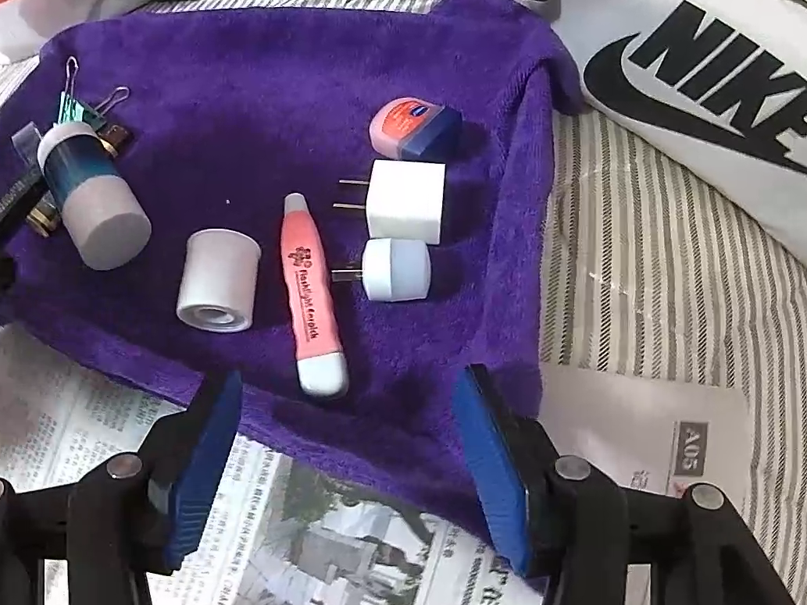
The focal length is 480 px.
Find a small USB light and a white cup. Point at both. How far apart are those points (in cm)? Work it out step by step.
Small USB light: pixel (394, 268), depth ≈ 16.6 cm
White cup: pixel (216, 279), depth ≈ 16.8 cm
Difference in the image plane ≈ 6.3 cm
Depth difference = 16.8 − 16.6 = 0.2 cm
Straight-line distance = √(difference in the image plane² + depth difference²) = √(6.3² + 0.2²) = 6.3 cm
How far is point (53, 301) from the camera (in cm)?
20.4
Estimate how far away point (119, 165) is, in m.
0.25
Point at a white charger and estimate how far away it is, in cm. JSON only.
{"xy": [405, 199], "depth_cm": 17.7}
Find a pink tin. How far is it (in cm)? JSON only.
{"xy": [408, 125], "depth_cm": 20.4}
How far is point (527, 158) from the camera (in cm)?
17.7
